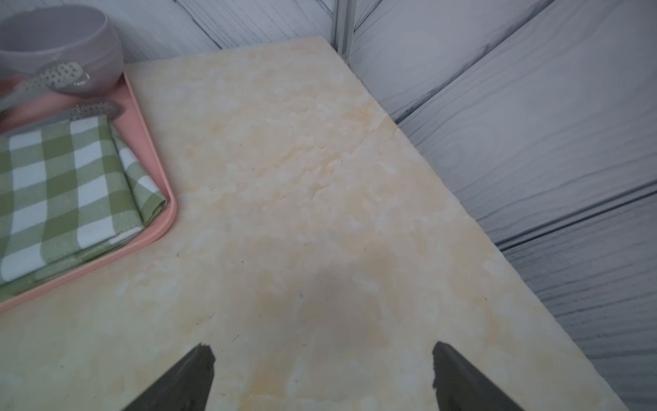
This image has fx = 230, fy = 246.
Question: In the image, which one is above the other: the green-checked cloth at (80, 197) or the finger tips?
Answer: the green-checked cloth at (80, 197)

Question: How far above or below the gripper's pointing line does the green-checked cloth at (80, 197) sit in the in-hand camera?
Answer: up 0.5 inches

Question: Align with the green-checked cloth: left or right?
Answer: left

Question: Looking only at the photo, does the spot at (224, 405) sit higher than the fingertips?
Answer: no

